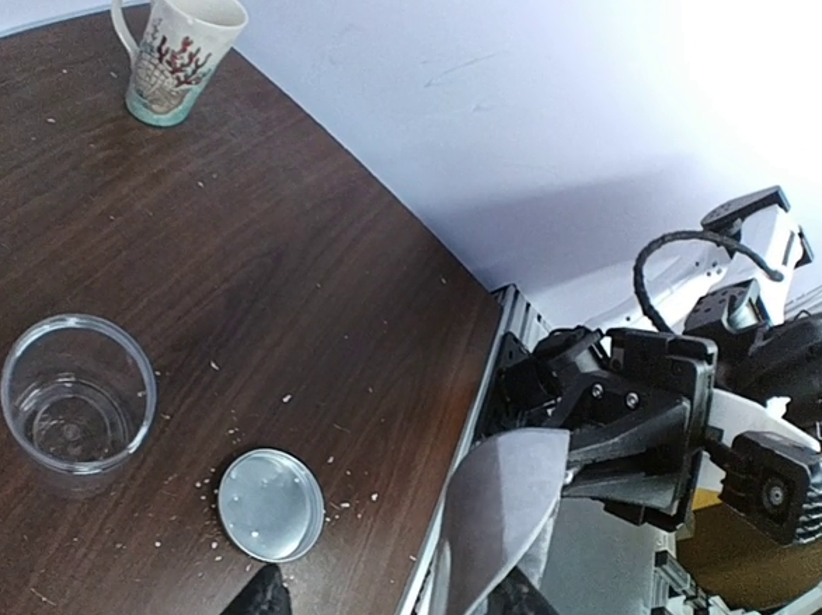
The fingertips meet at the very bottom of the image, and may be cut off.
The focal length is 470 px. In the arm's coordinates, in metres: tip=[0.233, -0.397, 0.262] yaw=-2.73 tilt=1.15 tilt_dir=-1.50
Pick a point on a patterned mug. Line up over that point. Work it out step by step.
Patterned mug: pixel (191, 32)
Going straight down, the gripper lands at: (162, 597)
Gap right in the image ~ -0.138 m (measured parallel to the ground, though from here the point appears right of the landing spot)
Gap up in the image ~ 0.407 m
Image right, in the arm's axes = (cos(yaw), sin(yaw)) = (cos(-2.73), sin(-2.73)) = (-0.916, -0.400)
Image up, in the arm's axes = (-sin(yaw), cos(yaw)) = (0.400, -0.916)
Move = gap right * image right + gap up * image up = -0.138 * (-0.916, -0.400) + 0.407 * (0.400, -0.916) = (0.289, -0.318) m
Target = tip + move = (0.233, -0.397) + (0.289, -0.318) = (0.522, -0.715) m
Length of the move = sqrt(0.289**2 + (-0.318)**2) = 0.430 m
Lined up to begin with (within 0.02 m)? 0.430 >= 0.02, so no
